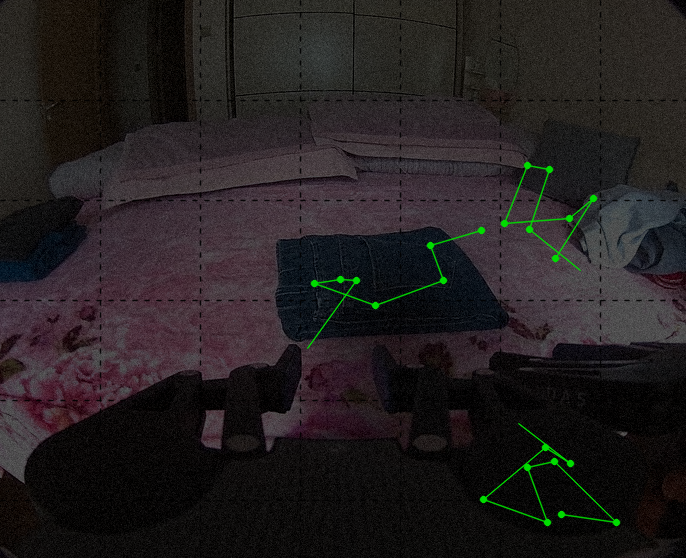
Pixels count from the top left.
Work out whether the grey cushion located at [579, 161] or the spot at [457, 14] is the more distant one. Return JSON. {"answer": "spot at [457, 14]"}
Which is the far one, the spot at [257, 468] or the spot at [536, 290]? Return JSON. {"answer": "spot at [536, 290]"}
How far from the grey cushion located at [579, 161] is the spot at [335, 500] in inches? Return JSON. {"answer_in": 44.6}
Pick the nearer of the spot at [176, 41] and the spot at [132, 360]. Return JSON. {"answer": "spot at [132, 360]"}
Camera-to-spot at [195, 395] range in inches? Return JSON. {"answer_in": 3.1}
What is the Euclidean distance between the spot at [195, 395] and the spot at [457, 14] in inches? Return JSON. {"answer_in": 99.0}
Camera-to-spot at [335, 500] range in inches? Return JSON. {"answer_in": 1.8}
